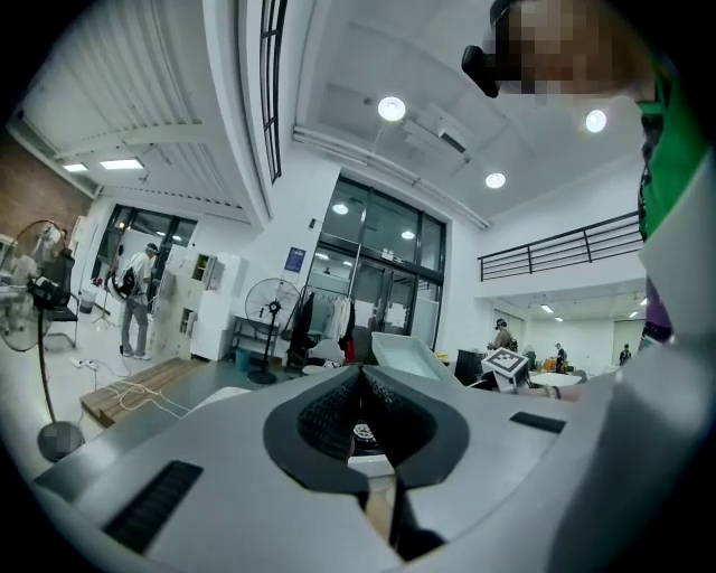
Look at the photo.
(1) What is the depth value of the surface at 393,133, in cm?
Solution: Approx. 342.9 cm.
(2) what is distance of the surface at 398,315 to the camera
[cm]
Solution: Approx. 415.0 cm.
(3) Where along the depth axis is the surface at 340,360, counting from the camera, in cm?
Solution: Approx. 214.3 cm.
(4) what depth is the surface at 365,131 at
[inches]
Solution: Approx. 142.6 in.
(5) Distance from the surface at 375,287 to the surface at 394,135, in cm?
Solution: Approx. 397.0 cm.
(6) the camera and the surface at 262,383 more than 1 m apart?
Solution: Yes.
